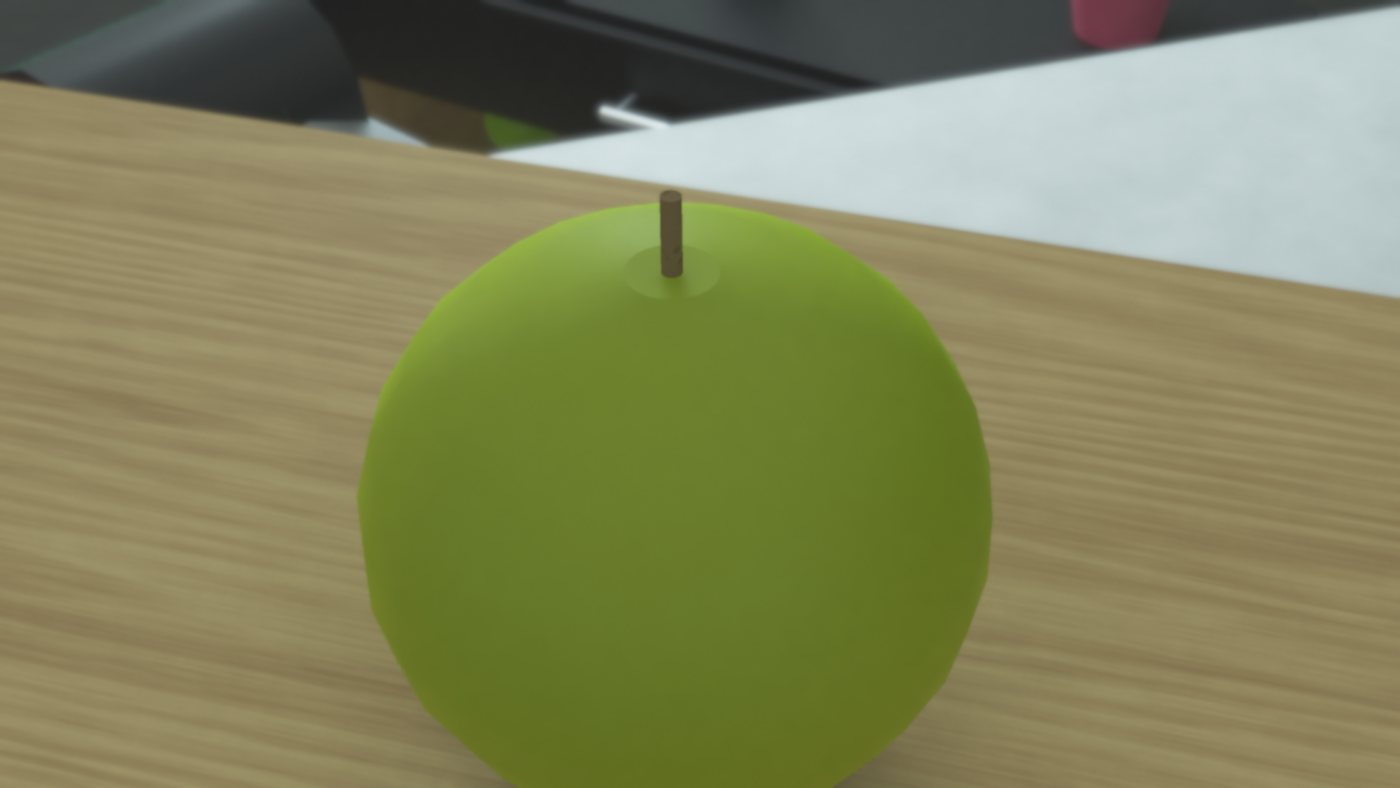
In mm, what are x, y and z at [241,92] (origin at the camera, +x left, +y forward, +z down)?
(148, 804, -98)

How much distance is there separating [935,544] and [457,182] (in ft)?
0.563

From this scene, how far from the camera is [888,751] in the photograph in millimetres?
319

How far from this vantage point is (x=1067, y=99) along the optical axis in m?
1.346

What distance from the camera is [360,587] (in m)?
0.344

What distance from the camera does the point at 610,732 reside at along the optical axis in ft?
0.894

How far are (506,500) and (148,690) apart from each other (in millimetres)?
84

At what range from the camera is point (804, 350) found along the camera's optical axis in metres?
0.274

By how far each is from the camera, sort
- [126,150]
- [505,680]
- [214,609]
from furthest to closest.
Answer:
1. [126,150]
2. [214,609]
3. [505,680]

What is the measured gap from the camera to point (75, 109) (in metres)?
0.446

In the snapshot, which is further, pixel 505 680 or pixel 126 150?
pixel 126 150

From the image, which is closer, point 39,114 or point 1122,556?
point 1122,556

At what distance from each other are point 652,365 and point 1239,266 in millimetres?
989

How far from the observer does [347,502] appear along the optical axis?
1.177 feet

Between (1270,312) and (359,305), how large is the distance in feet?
0.476

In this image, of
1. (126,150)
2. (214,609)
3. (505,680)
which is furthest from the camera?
(126,150)

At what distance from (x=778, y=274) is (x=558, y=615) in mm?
47

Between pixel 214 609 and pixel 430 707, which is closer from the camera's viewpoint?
pixel 430 707

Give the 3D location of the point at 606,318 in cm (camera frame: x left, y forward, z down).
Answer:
(1.0, 27.5, -0.8)

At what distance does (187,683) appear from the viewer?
1.080ft

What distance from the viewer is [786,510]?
266 millimetres

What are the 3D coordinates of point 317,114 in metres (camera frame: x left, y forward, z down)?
(0.126, 0.821, -0.092)

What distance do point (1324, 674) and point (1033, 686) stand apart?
0.039m
